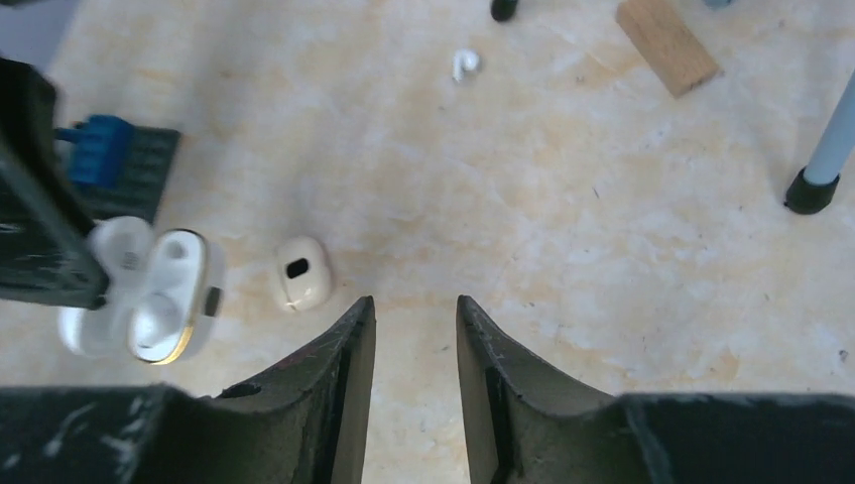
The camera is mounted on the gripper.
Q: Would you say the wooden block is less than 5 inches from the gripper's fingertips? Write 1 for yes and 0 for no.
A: 0
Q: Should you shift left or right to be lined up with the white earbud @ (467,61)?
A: Right.
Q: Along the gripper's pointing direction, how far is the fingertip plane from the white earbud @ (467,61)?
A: 9.5 inches.
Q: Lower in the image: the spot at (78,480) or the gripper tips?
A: The spot at (78,480).
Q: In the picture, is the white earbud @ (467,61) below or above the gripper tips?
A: Above.
